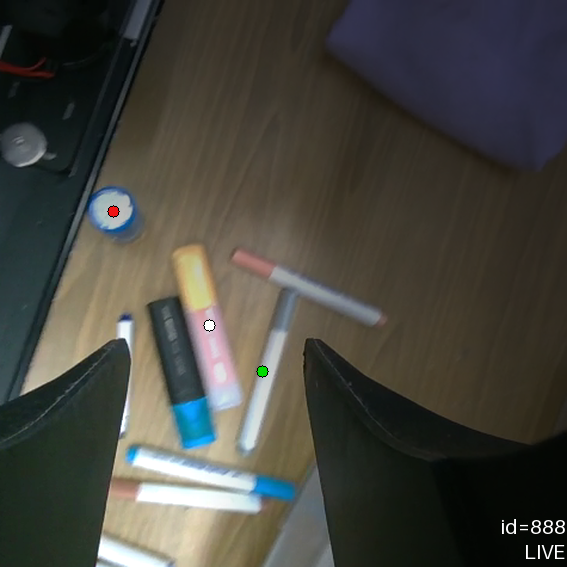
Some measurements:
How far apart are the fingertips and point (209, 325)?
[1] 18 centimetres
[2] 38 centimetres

1

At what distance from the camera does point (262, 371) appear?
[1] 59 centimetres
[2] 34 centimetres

2

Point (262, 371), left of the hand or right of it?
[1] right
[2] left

1

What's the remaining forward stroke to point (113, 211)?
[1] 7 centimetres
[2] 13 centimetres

2

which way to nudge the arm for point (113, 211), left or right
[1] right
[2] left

2

